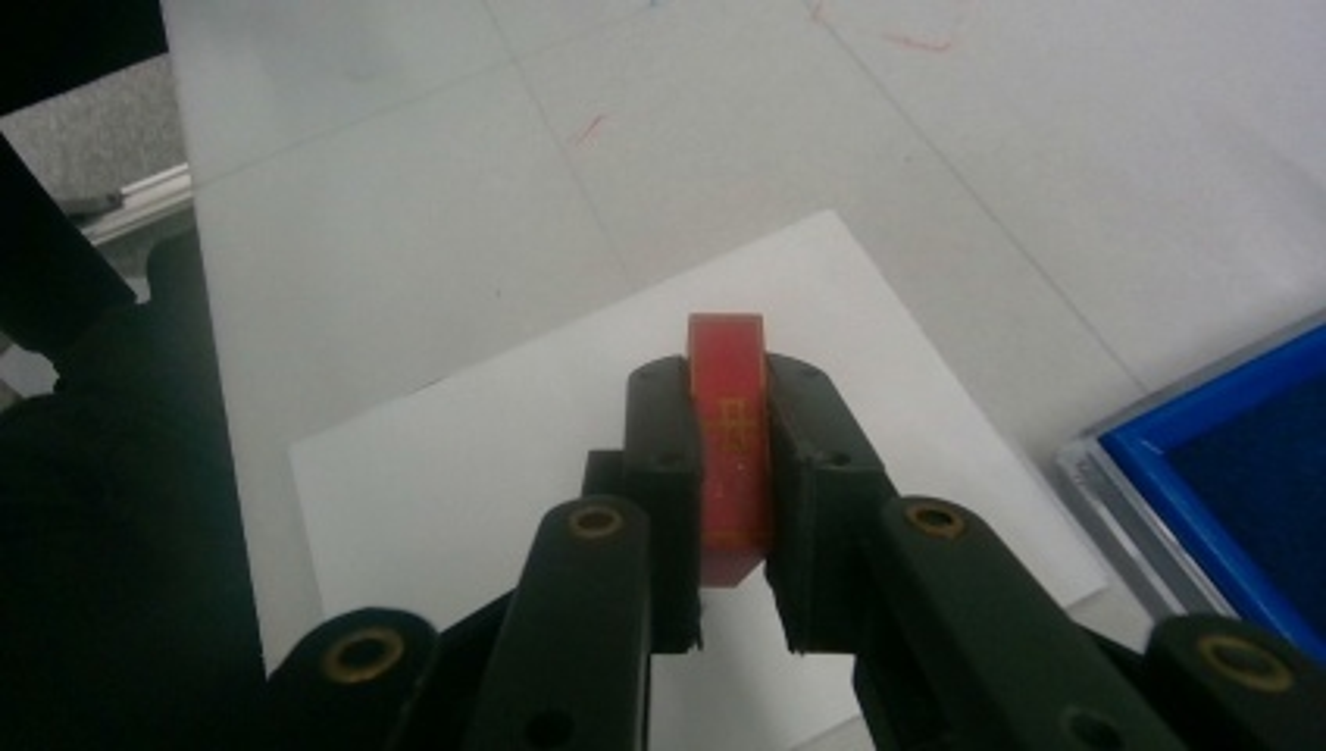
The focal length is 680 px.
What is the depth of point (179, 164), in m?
1.115
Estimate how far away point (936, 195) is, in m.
0.178
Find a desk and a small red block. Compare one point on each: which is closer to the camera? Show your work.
Desk: at (1014, 173), depth ≈ 17.8 cm
Small red block: at (727, 449), depth ≈ 9.3 cm
Depths: 9.3 < 17.8
Answer: small red block
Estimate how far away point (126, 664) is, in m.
0.166
